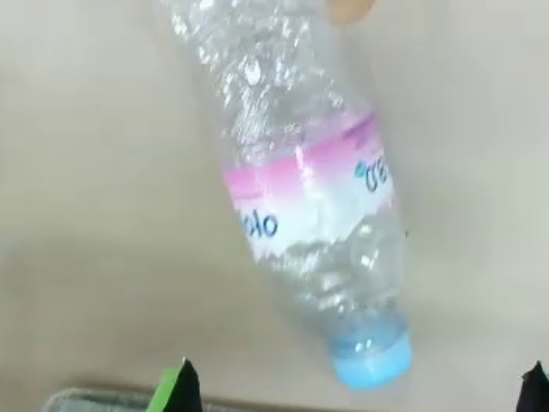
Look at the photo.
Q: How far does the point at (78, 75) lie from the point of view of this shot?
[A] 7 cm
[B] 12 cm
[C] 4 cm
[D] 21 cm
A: D
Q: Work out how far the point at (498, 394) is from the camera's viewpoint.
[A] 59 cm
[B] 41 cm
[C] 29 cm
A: C
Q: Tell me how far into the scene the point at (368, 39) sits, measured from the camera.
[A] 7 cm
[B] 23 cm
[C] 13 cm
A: B
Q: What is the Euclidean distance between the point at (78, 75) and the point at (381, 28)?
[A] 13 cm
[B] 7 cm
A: A
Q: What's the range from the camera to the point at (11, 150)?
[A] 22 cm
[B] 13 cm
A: A
